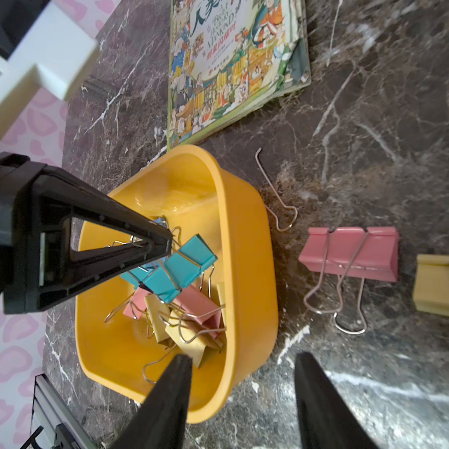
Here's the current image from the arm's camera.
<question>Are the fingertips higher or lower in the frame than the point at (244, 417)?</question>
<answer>Higher</answer>
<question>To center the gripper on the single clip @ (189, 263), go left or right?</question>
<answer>Left</answer>
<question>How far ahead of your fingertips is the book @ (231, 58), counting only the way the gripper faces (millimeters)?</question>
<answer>215 millimeters</answer>
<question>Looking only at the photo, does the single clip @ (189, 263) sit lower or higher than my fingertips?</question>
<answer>Higher</answer>
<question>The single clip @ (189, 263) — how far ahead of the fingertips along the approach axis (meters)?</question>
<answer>0.106 meters</answer>
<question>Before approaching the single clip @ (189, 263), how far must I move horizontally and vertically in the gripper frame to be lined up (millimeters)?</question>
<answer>Left 41 millimeters, then down 29 millimeters</answer>
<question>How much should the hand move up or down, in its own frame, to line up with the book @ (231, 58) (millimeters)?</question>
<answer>Up 113 millimeters</answer>
